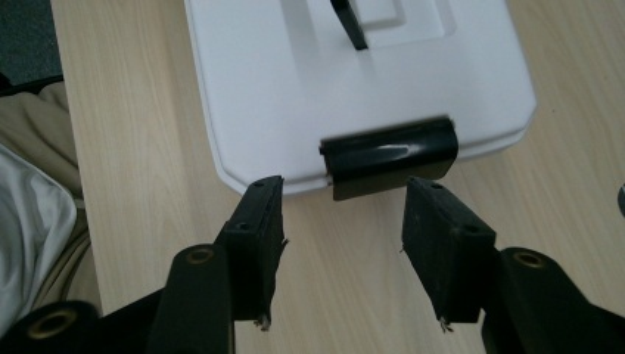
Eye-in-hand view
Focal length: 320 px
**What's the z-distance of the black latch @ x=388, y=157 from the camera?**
6.4 inches

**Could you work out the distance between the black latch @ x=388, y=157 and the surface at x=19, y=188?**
16.2 inches

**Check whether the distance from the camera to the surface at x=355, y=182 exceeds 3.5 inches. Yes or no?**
yes

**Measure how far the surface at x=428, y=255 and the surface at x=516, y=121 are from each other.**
5.0 inches

